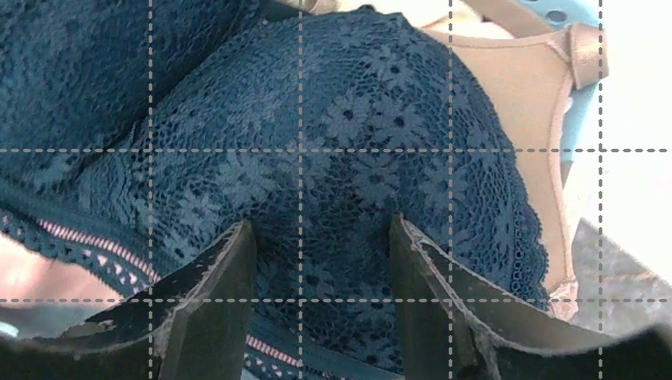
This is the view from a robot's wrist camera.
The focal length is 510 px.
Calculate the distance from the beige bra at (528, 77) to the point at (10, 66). Roughly 17 centimeters.
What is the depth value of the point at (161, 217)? Roughly 15 centimeters.
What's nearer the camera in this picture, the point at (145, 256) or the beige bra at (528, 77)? The point at (145, 256).
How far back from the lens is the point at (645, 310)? Roughly 31 centimeters.
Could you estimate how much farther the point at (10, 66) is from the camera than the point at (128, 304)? Roughly 4 centimeters.
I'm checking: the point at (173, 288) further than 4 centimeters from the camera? Yep.
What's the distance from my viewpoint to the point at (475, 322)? Roughly 8 centimeters.
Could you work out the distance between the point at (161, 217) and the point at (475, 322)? Roughly 10 centimeters.
